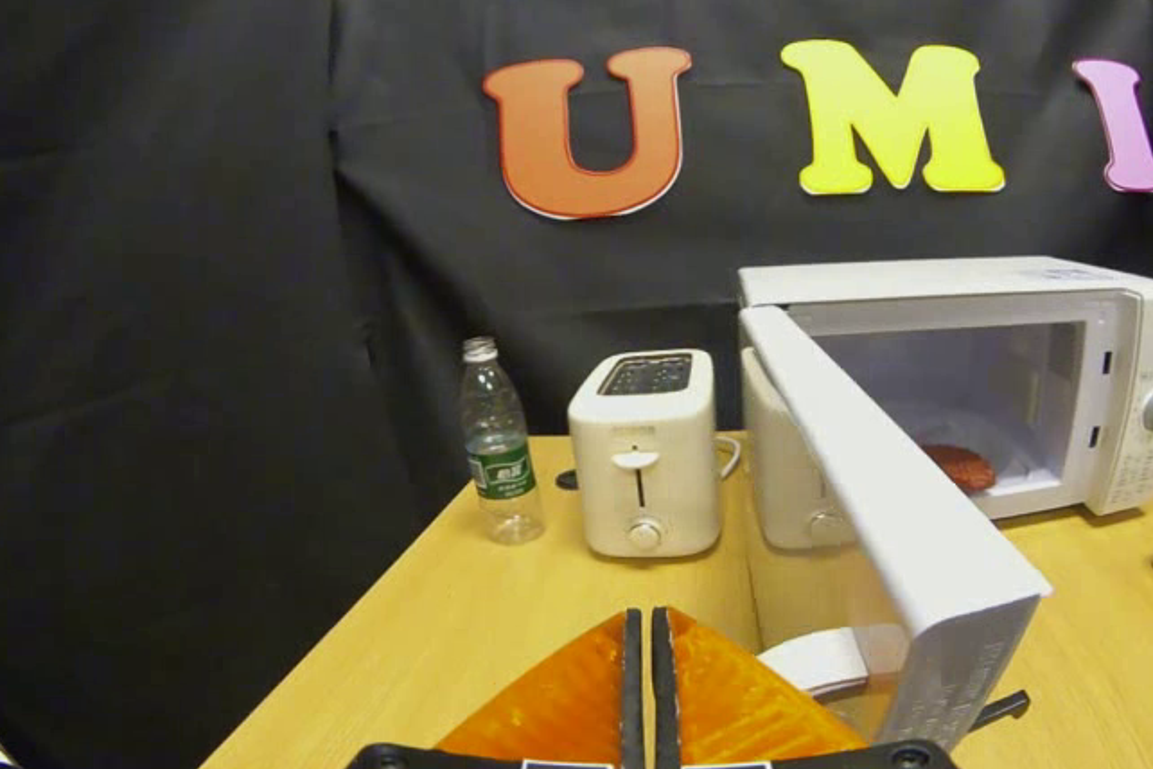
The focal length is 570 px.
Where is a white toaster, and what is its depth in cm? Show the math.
Pixel: (640, 414)
Edges: (575, 458), (715, 451)
Apparent span = sqrt((715 - 575)**2 + (458 - 451)**2) = 140 px
Actual span ~ 10.6 cm
Distance from the camera = focal length * actual span / apparent span = 570 * 10.6 / 140 = 43.2 cm
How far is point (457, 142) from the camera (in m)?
0.722
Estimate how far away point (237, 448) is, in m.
0.595
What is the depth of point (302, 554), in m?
0.668
